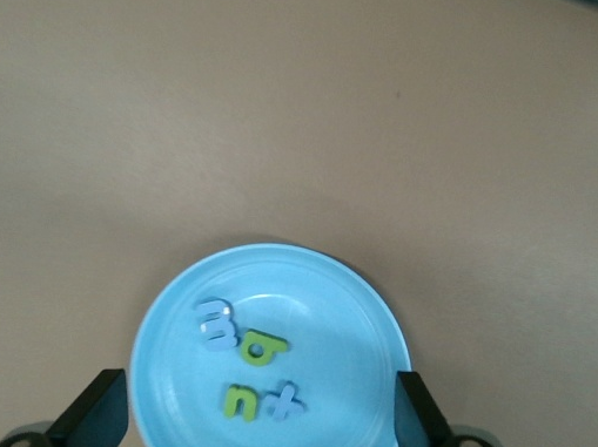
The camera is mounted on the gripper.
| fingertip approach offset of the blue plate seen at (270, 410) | 17 centimetres. |
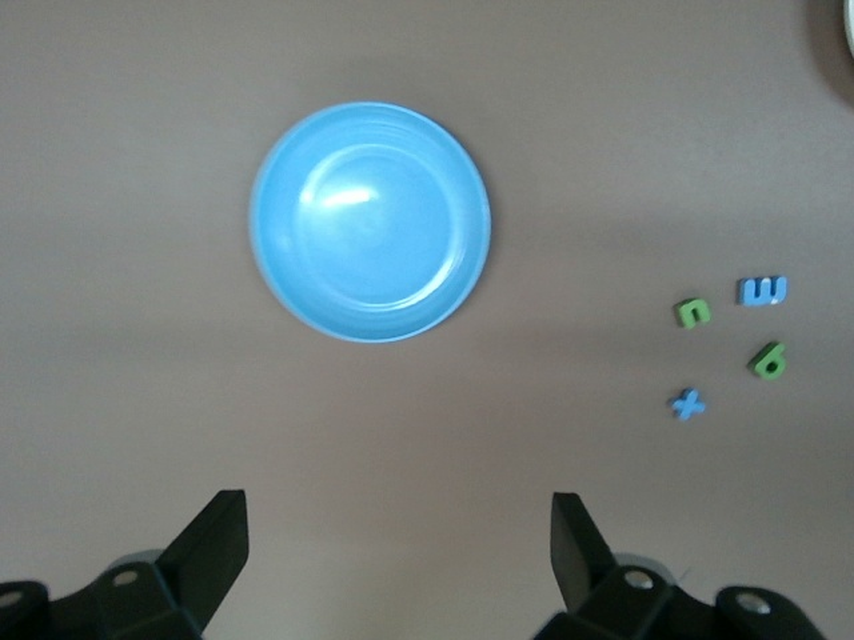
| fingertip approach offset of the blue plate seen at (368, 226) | 30 centimetres. |
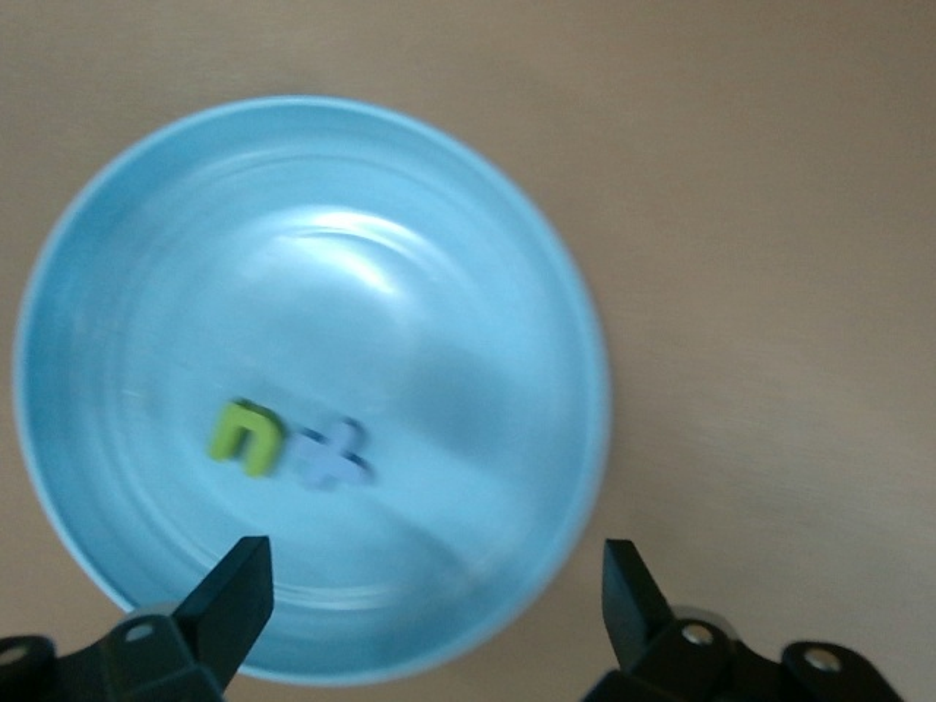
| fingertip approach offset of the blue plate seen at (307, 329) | 5 centimetres. |
